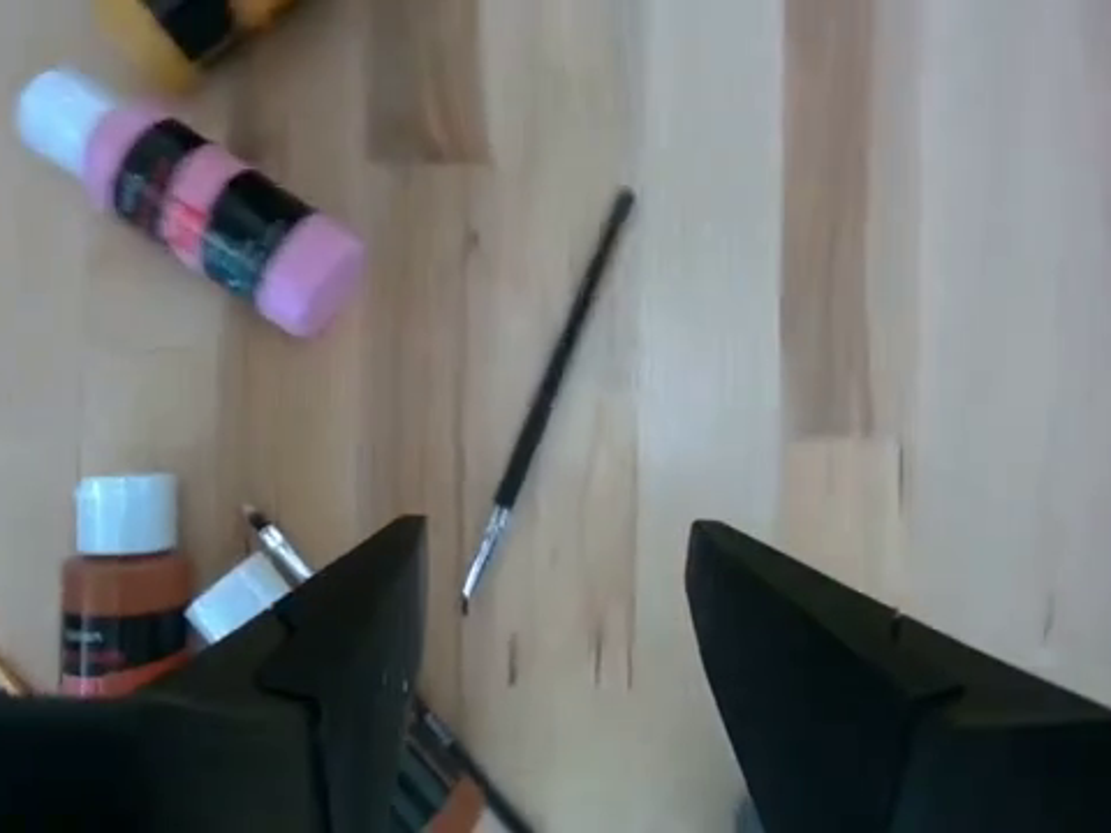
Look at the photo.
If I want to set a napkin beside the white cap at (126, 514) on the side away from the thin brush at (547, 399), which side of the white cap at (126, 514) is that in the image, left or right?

left

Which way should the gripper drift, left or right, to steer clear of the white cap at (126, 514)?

right

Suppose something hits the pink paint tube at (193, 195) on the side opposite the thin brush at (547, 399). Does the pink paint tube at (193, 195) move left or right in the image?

right

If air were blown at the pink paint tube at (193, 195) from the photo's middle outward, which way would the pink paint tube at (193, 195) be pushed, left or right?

left

